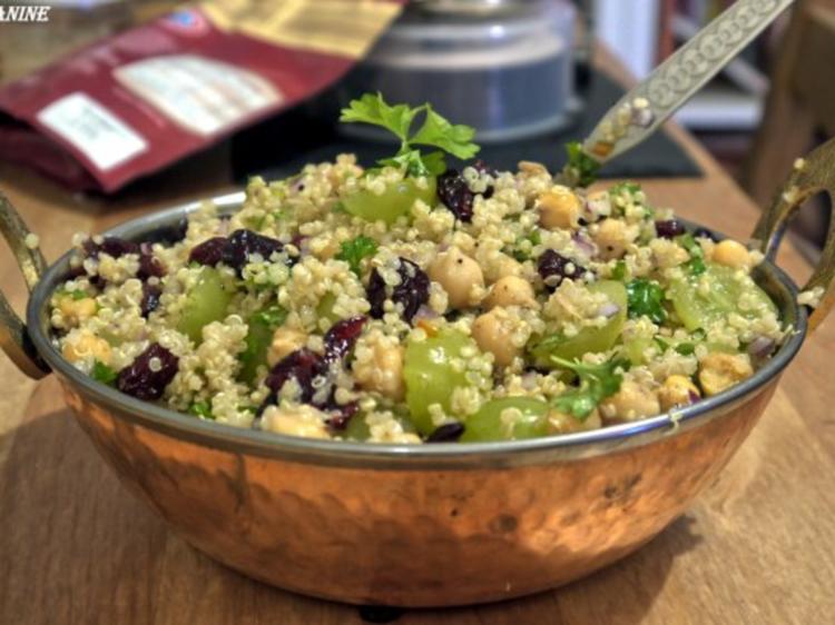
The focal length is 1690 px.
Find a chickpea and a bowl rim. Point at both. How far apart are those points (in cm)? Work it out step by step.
Chickpea: at (295, 422), depth ~ 32.3 cm
Bowl rim: at (389, 453), depth ~ 31.0 cm
Offset in the image plane ~ 1.9 cm
Depth offset = 32.3 - 31.0 = 1.3 cm
Distance = sqrt(offset in the image plane**2 + depth offset**2) = sqrt(1.9**2 + 1.3**2) = 2.3 cm
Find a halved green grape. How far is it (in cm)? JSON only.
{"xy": [715, 296], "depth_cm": 38.3}
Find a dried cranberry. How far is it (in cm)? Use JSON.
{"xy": [400, 293], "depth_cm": 35.7}
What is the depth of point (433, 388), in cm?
33.6
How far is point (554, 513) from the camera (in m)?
0.326
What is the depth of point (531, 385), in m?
0.348
